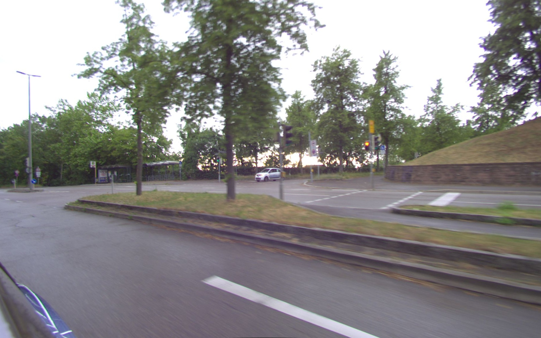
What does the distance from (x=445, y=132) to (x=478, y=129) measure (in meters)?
7.58

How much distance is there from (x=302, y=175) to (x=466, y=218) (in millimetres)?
35310

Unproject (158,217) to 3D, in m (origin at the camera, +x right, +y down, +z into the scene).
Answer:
(-3.26, 1.44, 8.52)

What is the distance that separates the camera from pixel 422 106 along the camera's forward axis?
38.2m

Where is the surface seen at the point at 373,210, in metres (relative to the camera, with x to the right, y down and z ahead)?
(3.82, 1.47, 10.03)

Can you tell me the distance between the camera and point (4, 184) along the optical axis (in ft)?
177

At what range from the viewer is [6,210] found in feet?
49.0

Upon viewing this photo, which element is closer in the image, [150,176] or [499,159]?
[499,159]

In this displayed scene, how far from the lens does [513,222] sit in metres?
5.76

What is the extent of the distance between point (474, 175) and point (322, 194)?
341 inches

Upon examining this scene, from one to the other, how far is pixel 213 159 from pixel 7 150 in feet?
131

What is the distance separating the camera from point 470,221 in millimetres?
6238

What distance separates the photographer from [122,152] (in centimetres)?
4310

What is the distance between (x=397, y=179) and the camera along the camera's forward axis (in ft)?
67.0

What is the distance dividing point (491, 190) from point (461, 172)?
3155mm

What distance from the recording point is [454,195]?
42.8ft

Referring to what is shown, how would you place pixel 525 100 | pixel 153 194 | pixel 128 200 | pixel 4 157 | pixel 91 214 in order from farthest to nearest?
pixel 4 157
pixel 525 100
pixel 153 194
pixel 128 200
pixel 91 214

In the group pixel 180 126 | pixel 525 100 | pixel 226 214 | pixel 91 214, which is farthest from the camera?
pixel 525 100

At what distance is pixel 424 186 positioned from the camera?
1720 cm

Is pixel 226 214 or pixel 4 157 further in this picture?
pixel 4 157

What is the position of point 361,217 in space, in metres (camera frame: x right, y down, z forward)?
(2.59, 1.32, 7.65)

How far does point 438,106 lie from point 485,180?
84.3 ft

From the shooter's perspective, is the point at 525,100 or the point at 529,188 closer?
the point at 529,188
